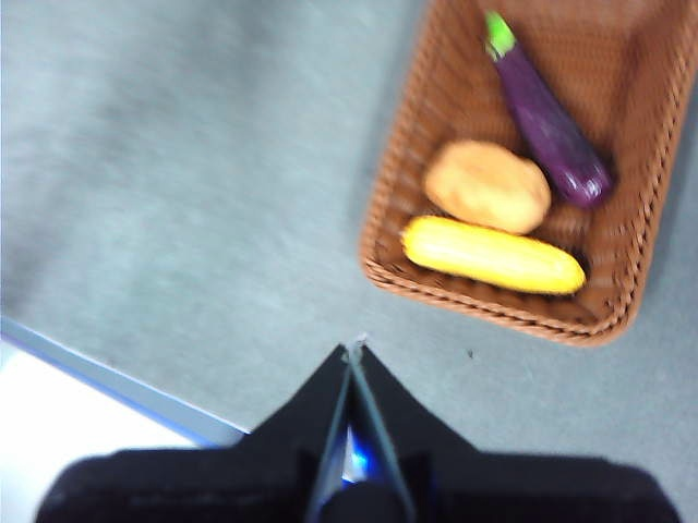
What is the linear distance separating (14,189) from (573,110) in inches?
23.43

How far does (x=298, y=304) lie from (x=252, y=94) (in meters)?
0.225

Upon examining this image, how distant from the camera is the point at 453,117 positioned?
429 millimetres

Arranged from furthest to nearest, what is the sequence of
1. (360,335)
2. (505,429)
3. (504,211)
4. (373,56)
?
(373,56) → (360,335) → (505,429) → (504,211)

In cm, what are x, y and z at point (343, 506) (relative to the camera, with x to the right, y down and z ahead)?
(-0.2, 3.3, 6.6)

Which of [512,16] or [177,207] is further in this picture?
[177,207]

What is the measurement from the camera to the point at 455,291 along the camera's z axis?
0.357 meters

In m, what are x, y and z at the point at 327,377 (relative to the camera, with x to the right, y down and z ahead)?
(-0.006, 0.025, 0.106)

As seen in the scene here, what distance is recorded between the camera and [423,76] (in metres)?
0.374

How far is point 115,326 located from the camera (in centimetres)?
49.2

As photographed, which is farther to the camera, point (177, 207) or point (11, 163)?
point (11, 163)

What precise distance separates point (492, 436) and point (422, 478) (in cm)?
35.4

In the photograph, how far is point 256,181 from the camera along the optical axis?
1.588ft

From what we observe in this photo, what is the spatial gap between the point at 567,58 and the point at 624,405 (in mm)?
289

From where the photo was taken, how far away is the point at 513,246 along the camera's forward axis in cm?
36.1

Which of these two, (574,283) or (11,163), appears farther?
(11,163)

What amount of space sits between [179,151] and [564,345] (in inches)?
16.23

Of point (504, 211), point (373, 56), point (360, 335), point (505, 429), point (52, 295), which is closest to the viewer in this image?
point (504, 211)

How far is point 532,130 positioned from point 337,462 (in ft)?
1.111

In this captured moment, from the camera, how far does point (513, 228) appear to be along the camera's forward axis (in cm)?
35.8

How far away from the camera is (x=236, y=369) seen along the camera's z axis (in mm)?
450

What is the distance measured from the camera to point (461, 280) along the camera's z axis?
0.381 metres

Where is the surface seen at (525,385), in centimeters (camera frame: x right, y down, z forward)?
(13.1, 9.8, 38.5)
